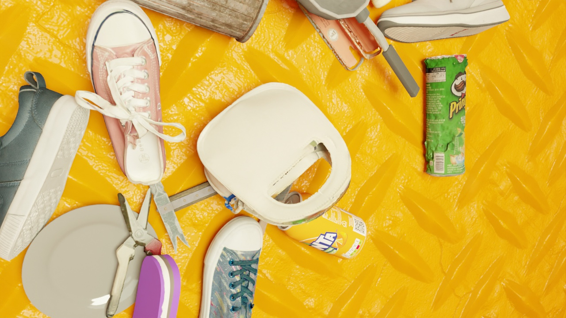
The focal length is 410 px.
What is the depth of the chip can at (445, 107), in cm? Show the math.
Opposite edges: (445, 56), (446, 176)
True span across the view ≈ 22.4 cm
Apparent span = √((446 - 445)² + (176 - 56)²) = 120 px
Depth = focal length × true span / apparent span = 410 × 22.4 / 120 = 76.5 cm
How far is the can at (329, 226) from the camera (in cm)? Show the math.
Opposite edges: (284, 202), (365, 239)
True span across the view ≈ 15.1 cm
Apparent span = √((365 - 284)² + (239 - 202)²) = 89 px
Depth = focal length × true span / apparent span = 410 × 15.1 / 89 = 69.6 cm
